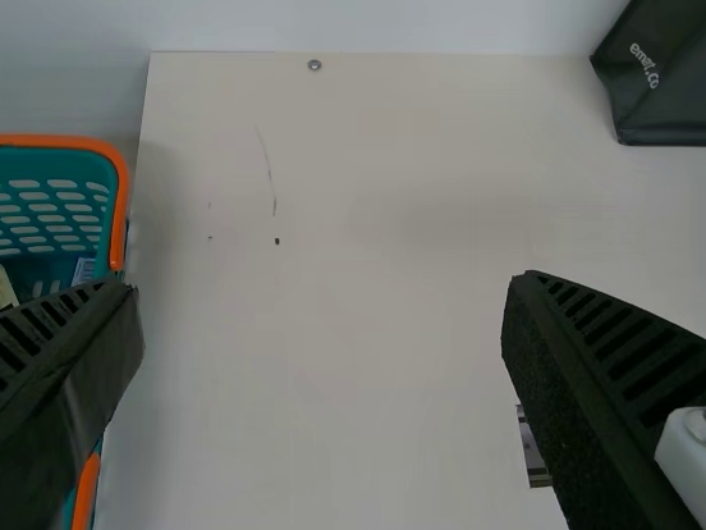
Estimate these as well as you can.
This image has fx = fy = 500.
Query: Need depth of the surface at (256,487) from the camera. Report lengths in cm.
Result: 36.2
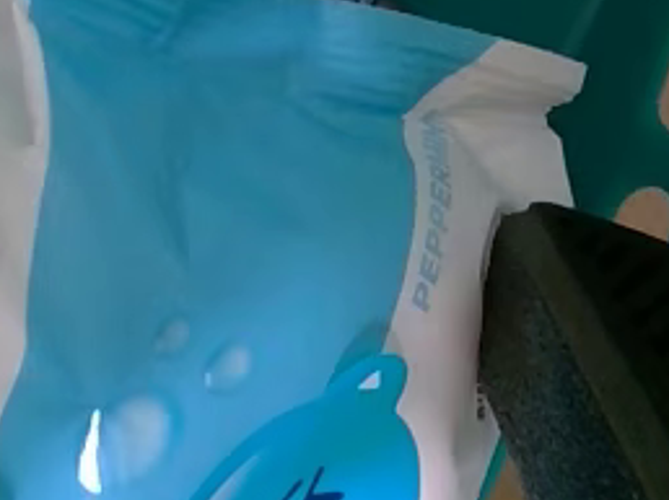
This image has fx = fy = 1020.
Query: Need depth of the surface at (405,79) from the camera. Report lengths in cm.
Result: 10.8
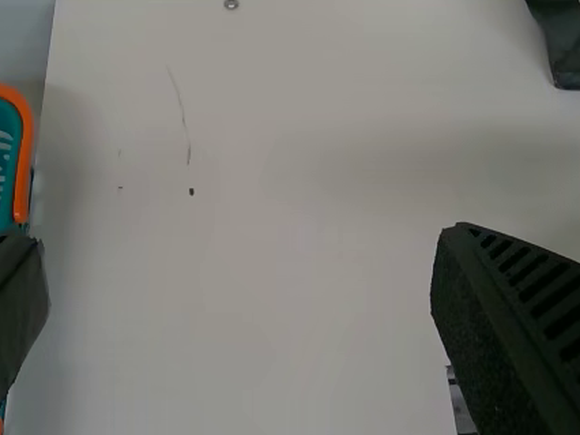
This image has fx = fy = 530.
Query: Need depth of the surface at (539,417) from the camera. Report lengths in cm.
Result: 7.1
